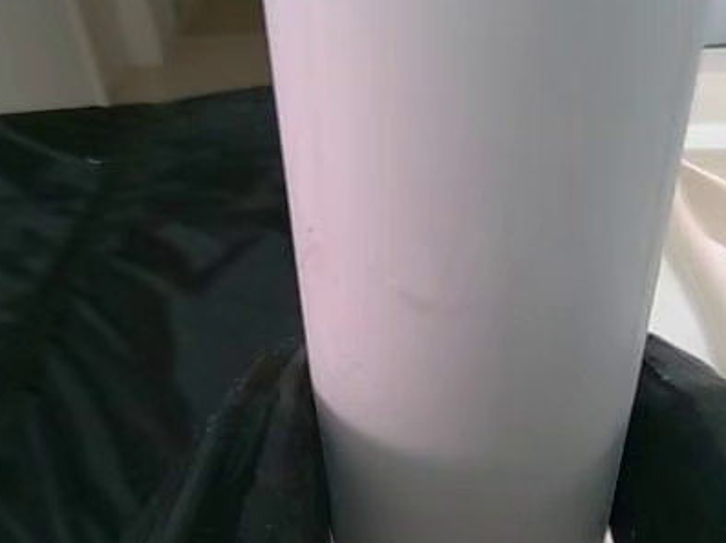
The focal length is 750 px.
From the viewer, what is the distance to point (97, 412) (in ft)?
0.909

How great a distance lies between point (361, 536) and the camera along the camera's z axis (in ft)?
0.263

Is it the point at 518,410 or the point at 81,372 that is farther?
the point at 81,372

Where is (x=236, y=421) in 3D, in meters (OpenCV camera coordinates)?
(-0.012, 0.015, 0.073)

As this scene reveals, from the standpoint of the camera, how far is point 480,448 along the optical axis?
0.222 ft

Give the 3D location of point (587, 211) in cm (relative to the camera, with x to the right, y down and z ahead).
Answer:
(1.8, -0.5, 6.0)

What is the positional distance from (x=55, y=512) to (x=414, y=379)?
21.3 cm

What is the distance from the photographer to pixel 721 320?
0.278 meters

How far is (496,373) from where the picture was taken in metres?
0.064

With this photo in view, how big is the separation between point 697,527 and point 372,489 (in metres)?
0.031

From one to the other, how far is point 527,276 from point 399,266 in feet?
0.035

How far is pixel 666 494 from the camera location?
0.226 feet

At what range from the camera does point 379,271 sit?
0.209 ft

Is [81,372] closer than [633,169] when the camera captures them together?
No

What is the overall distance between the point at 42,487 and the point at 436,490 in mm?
218

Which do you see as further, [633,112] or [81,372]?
[81,372]

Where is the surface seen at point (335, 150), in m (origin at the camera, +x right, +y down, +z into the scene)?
(-0.002, -0.010, 0.063)

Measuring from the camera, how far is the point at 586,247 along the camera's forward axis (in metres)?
0.061

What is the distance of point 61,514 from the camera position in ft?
0.782

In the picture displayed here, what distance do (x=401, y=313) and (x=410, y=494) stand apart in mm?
20
